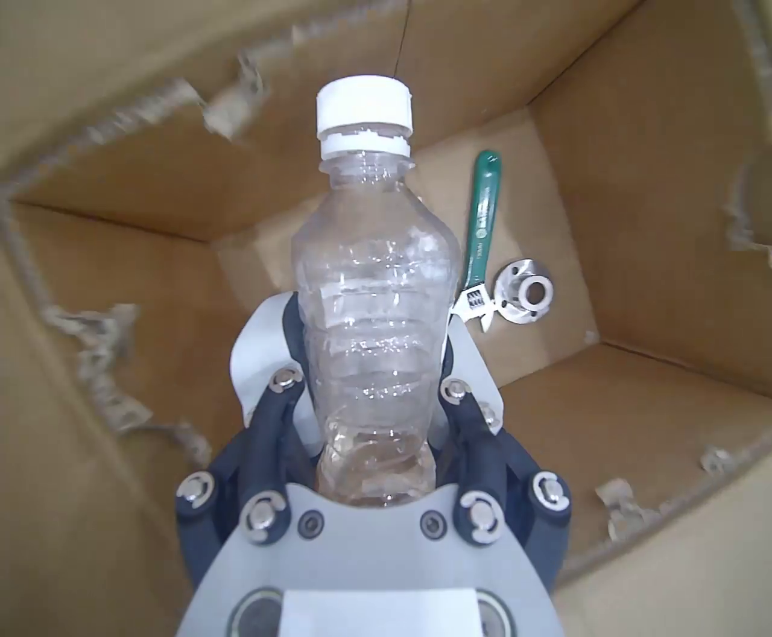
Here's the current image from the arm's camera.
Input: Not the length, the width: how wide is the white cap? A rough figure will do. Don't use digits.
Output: twenty-one millimetres
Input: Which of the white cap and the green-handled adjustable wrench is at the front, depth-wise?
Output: the white cap
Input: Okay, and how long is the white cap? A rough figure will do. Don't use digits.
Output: thirty millimetres
